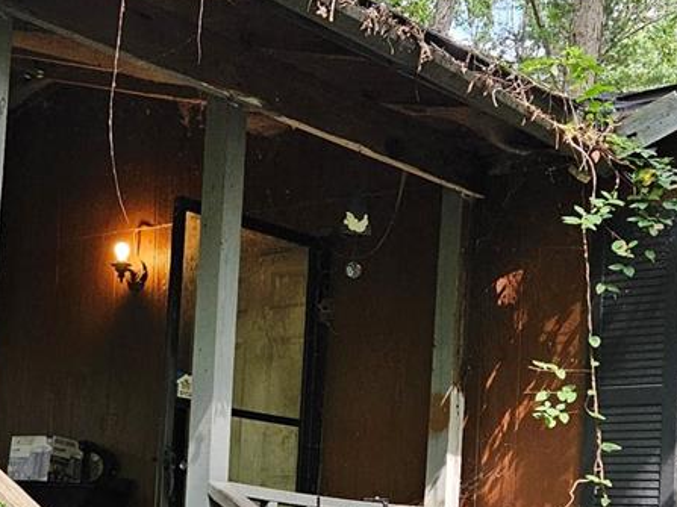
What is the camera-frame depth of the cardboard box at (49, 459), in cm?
591.8
